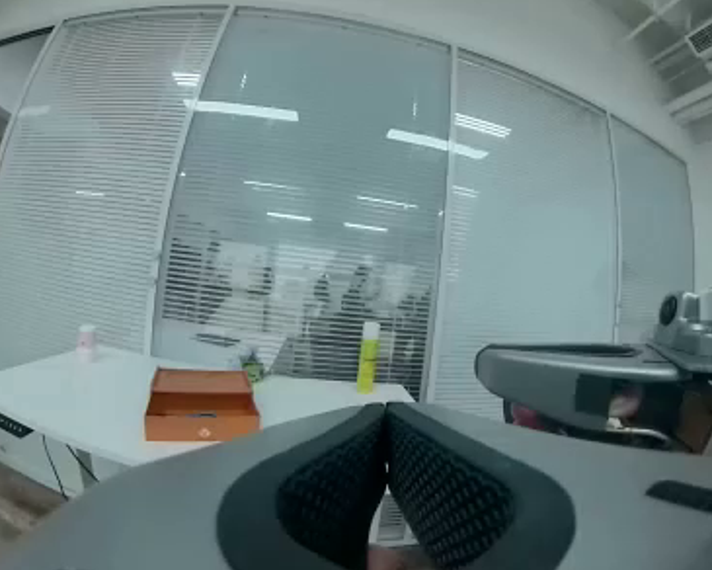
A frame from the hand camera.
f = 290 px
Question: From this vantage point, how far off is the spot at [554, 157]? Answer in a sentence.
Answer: The camera sees the spot at [554, 157] at a depth of 126.5 cm.

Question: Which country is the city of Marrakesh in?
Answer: Marrakesh is in Morocco.

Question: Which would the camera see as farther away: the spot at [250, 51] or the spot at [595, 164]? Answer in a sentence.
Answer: Out of the spot at [250, 51] and the spot at [595, 164], the one further from the camera is the spot at [595, 164].

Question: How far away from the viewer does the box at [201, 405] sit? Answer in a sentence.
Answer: The box at [201, 405] has a depth from the camera of 66.7 cm.

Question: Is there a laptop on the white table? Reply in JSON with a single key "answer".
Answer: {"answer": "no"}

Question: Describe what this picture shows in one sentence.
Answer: A robot gripper with dark textured fingers is in front of a white table holding an orange-brown box, a yellow-green bottle and a few other items, with glass panels and blinds behind it.

